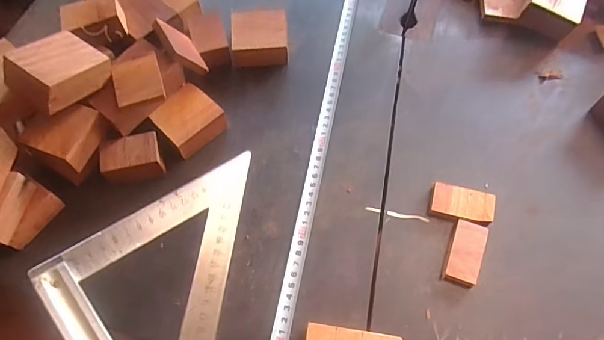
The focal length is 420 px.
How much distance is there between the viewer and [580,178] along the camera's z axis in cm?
41.8

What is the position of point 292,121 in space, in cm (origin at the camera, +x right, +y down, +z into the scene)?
(-1.0, -5.1, 45.1)

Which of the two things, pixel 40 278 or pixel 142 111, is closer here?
pixel 40 278

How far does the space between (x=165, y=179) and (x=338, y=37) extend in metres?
0.26

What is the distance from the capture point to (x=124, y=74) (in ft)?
1.29

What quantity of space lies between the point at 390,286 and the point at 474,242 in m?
0.08

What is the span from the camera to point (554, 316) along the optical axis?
0.36 m

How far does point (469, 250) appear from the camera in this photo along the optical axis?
375 millimetres

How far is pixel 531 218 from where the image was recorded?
39.9 cm

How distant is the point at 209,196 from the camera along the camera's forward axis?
0.35 m

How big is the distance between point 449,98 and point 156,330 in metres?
0.37

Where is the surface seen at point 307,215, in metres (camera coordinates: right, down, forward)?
(0.005, 0.043, 0.398)

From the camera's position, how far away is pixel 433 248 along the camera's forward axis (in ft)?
1.26

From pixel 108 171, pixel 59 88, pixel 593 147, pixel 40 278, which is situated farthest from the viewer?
pixel 593 147

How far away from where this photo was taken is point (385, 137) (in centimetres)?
43.9

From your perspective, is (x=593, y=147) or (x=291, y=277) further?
(x=593, y=147)

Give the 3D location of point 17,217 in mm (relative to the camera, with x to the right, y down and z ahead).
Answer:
(-252, 42, 359)

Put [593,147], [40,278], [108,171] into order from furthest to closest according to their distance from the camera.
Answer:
[593,147], [108,171], [40,278]

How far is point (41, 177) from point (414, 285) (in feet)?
1.19

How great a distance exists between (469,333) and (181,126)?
1.042ft

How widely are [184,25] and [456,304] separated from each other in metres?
0.40

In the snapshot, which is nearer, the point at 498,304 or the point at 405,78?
the point at 498,304

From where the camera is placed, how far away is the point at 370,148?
0.43 metres
